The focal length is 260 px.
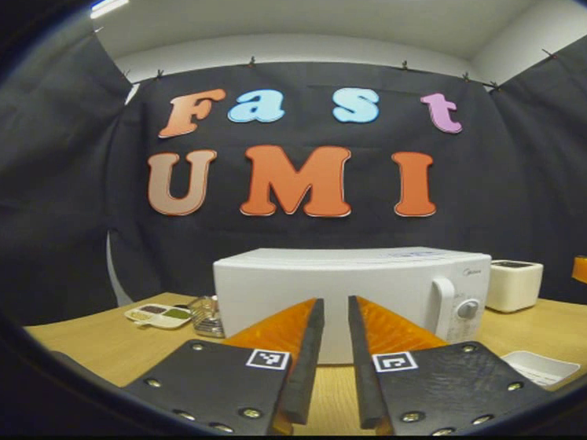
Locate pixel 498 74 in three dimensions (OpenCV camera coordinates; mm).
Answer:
(1671, -1382, 1216)

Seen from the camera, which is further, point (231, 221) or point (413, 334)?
point (231, 221)

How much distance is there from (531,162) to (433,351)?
107.4cm

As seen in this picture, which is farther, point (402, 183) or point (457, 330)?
point (402, 183)

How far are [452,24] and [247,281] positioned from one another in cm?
242.0

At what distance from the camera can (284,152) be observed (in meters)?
0.909

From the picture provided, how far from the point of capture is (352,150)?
0.892m

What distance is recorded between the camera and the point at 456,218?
2.305ft

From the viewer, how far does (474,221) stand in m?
0.677

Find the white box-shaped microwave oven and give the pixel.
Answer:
(332, 287)

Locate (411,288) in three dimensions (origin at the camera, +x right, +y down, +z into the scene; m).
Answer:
(0.153, 0.108, 0.297)

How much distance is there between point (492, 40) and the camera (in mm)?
1117

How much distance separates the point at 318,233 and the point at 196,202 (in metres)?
0.478

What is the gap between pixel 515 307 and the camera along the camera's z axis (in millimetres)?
366

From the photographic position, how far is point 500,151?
0.692 metres

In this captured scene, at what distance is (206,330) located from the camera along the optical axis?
483 millimetres

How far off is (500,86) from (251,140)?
50.47 inches

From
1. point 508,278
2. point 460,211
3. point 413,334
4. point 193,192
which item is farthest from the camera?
point 193,192
